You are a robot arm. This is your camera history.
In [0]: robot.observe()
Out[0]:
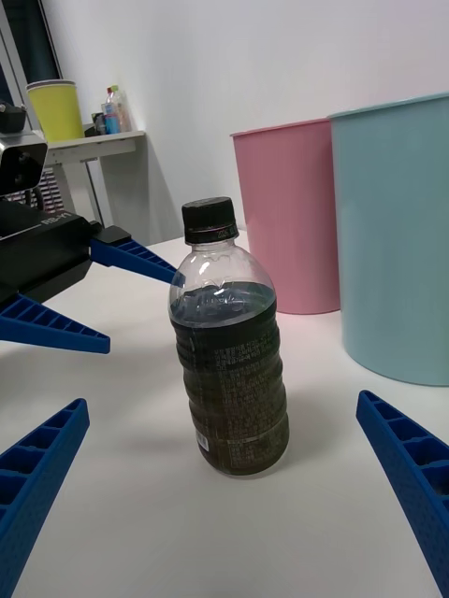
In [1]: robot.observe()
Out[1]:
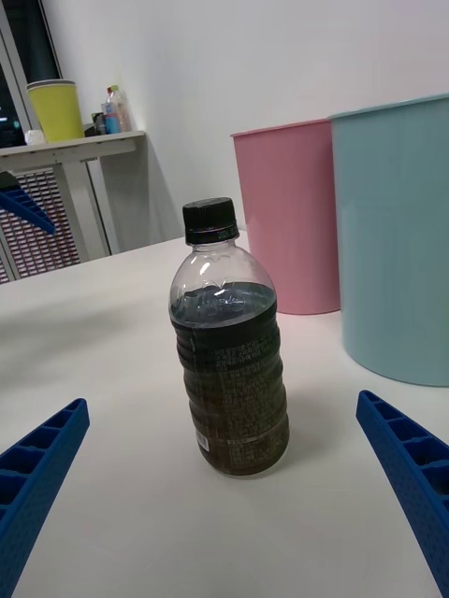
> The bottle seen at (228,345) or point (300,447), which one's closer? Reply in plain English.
That would be the bottle seen at (228,345).
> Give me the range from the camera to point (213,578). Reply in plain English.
Close to 7.7 in.
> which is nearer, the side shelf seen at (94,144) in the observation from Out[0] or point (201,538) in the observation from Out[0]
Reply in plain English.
point (201,538) in the observation from Out[0]
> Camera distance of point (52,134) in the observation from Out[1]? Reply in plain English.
Roughly 60.8 in from the viewpoint.
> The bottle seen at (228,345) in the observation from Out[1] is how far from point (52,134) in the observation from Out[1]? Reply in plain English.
Roughly 66.3 in in a straight line.
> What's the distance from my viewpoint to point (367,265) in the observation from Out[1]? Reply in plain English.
It's about 11.9 in away.
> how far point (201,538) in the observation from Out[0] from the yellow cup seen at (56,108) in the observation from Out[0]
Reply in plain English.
Best guess: 68.2 in.
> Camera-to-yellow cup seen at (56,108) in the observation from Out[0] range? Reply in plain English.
Close to 59.3 in.
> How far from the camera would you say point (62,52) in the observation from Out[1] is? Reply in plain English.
Estimated at 106.0 in.
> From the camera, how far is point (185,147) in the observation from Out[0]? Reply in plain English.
Somewhere near 45.7 in.
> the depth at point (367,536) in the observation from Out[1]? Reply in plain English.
8.0 in or so.
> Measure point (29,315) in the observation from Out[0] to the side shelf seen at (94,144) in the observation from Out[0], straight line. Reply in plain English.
I get 56.0 in.
